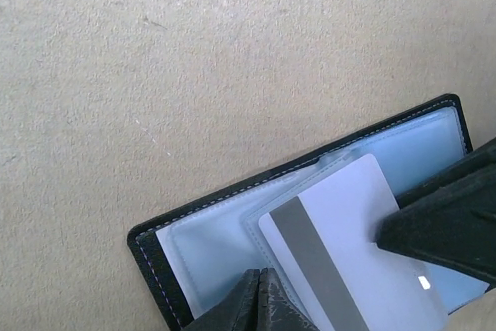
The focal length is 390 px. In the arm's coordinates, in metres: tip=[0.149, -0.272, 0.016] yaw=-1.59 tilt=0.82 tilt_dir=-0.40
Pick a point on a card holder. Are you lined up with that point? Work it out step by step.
Card holder: at (193, 249)
Spot straight below the gripper: (251, 273)
Error right in the image ≈ -0.023 m
Error up in the image ≈ 0.012 m
Image right, in the arm's axes = (cos(yaw), sin(yaw)) = (cos(-1.59), sin(-1.59)) = (-0.019, -1.000)
Image up, in the arm's axes = (-sin(yaw), cos(yaw)) = (1.000, -0.019)
Move = error right × image right + error up × image up = -0.023 × (-0.019, -1.000) + 0.012 × (1.000, -0.019) = (0.012, 0.023) m
New position = tip + move = (0.149, -0.272) + (0.012, 0.023) = (0.161, -0.249) m
Length of the move = √(0.012² + 0.023²) = 0.026 m
Lined up (within 0.02 m)? 0.026 ≥ 0.02, so no
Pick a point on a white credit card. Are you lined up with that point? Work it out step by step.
White credit card: at (369, 296)
Spot straight below the gripper: (251, 273)
Error right in the image ≈ 0.047 m
Error up in the image ≈ -0.011 m
Image right, in the arm's axes = (cos(yaw), sin(yaw)) = (cos(-1.59), sin(-1.59)) = (-0.019, -1.000)
Image up, in the arm's axes = (-sin(yaw), cos(yaw)) = (1.000, -0.019)
Move = error right × image right + error up × image up = 0.047 × (-0.019, -1.000) + (-0.011) × (1.000, -0.019) = (-0.012, -0.047) m
New position = tip + move = (0.149, -0.272) + (-0.012, -0.047) = (0.137, -0.319) m
Length of the move = √((-0.012)² + (-0.047)²) = 0.049 m
Lined up (within 0.02 m)? 0.049 ≥ 0.02, so no
